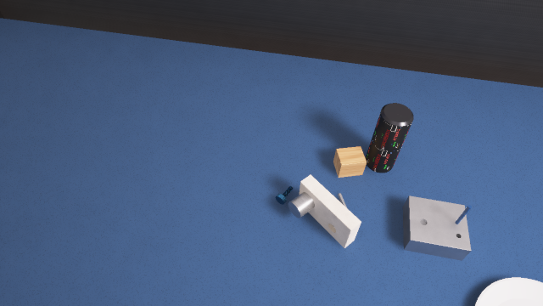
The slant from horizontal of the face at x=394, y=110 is 0°.
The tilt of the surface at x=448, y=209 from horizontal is 0°.
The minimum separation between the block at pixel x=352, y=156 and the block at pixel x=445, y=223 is 9.0 cm.
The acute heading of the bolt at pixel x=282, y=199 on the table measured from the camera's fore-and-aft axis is 37°.
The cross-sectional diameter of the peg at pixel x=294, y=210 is 3.1 cm.
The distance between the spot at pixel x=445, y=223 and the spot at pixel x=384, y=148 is 15.2 cm.
